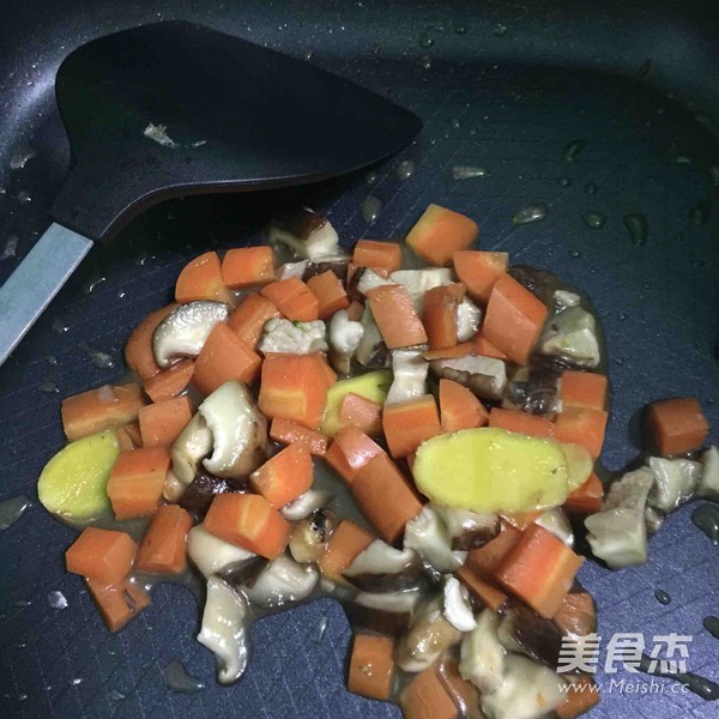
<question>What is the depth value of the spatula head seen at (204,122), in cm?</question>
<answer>Roughly 36.4 centimeters.</answer>
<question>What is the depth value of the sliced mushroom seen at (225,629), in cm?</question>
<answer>Roughly 32.0 centimeters.</answer>
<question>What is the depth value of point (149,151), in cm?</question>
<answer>Roughly 35.7 centimeters.</answer>
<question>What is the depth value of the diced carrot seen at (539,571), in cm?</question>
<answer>Roughly 30.9 centimeters.</answer>
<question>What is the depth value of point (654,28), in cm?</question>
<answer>Roughly 40.1 centimeters.</answer>
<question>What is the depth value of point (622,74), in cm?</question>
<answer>Roughly 40.2 centimeters.</answer>
